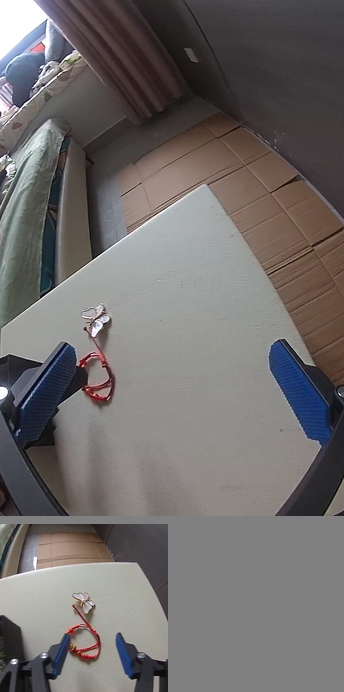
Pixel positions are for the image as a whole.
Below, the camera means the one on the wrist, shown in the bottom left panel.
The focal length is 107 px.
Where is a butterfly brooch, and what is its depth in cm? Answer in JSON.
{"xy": [84, 602], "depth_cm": 17.5}
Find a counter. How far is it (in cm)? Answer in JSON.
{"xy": [126, 594], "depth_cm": 21.0}
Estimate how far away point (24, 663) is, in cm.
6.9
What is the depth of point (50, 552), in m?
0.79
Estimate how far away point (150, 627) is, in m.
0.19
